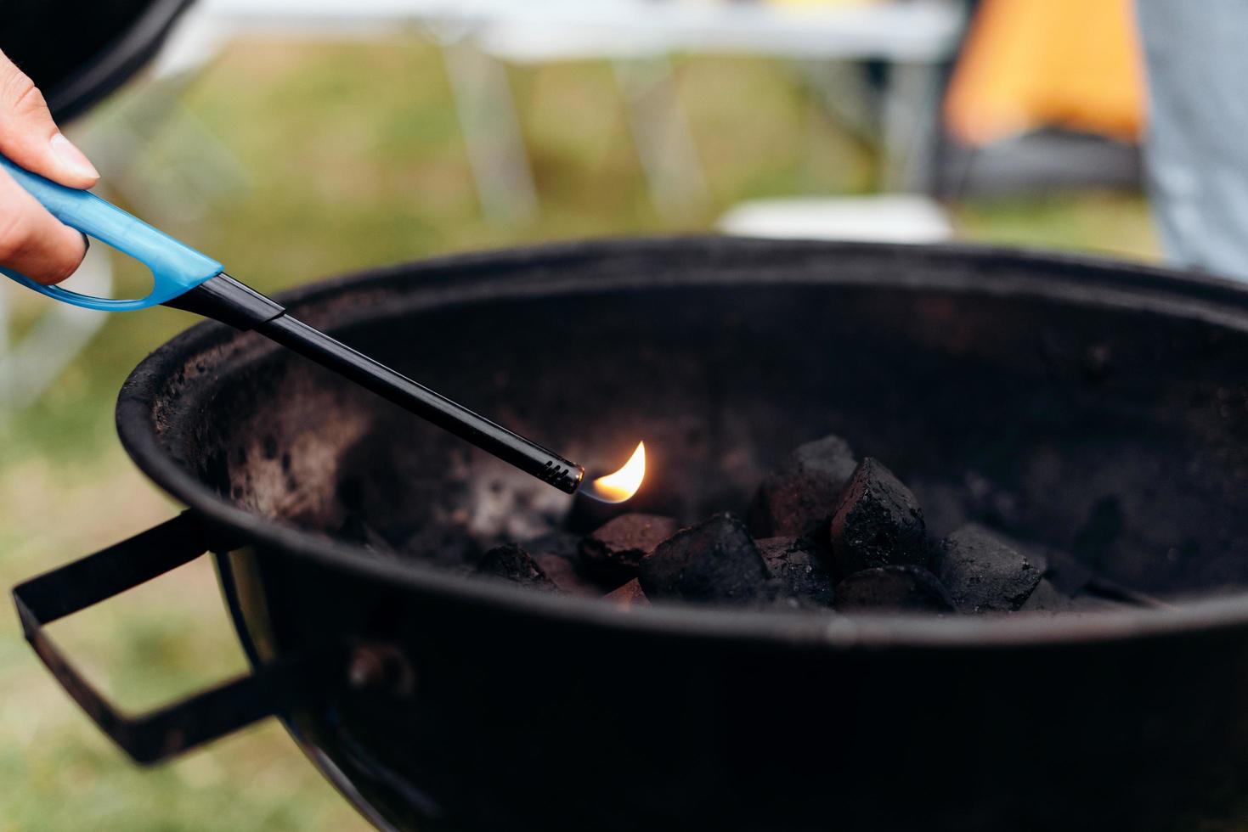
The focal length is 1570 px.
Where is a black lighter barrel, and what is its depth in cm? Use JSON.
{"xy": [423, 401], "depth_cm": 54.6}
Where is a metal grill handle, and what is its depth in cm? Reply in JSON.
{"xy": [192, 709], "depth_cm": 46.7}
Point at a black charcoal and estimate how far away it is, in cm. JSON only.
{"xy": [707, 564], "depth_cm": 55.4}
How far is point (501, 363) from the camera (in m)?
0.715
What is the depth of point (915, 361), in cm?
72.9
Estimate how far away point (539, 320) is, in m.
0.714
